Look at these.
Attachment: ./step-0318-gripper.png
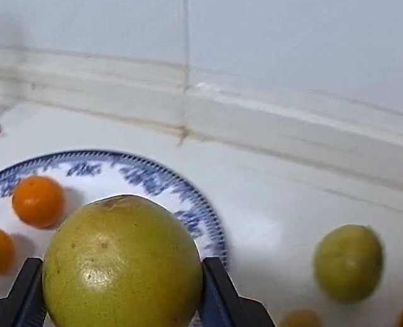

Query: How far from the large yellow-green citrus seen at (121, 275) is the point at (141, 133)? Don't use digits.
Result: twenty-nine centimetres
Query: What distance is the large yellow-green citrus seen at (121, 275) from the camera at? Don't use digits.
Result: nine centimetres
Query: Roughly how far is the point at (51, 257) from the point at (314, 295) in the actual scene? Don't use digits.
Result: nineteen centimetres
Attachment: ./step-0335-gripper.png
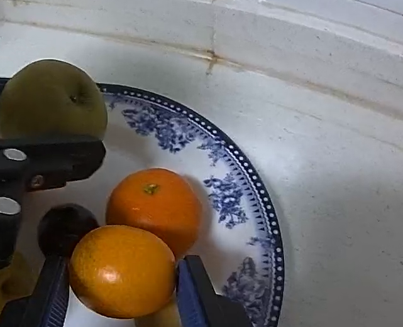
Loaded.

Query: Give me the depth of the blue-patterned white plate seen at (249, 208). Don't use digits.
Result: eighteen centimetres
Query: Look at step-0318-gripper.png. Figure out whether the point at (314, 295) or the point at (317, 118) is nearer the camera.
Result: the point at (314, 295)
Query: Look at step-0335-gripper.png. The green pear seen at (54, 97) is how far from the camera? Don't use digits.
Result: fourteen centimetres
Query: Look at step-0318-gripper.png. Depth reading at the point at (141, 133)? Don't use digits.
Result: thirty-seven centimetres
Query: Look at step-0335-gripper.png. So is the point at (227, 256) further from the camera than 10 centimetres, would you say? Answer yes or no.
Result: yes
